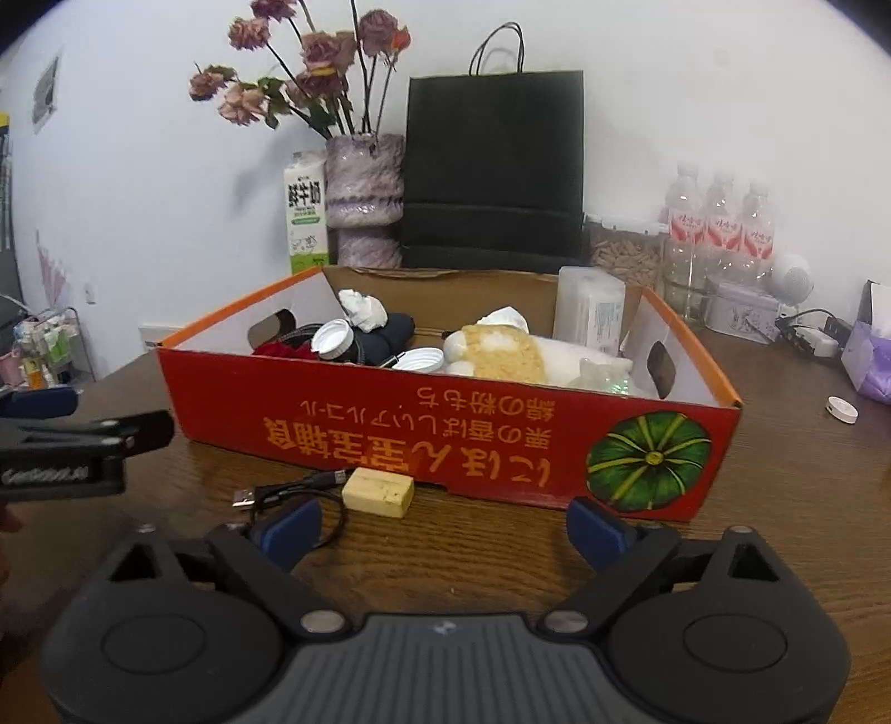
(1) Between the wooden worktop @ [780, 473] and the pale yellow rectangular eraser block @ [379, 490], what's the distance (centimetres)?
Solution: approximately 26.8 cm
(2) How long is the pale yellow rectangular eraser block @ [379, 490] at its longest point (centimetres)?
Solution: approximately 3.5 cm
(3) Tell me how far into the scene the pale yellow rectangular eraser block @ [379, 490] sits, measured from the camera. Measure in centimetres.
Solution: approximately 20.2 cm
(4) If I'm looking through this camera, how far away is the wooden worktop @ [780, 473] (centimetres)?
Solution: approximately 21.8 cm
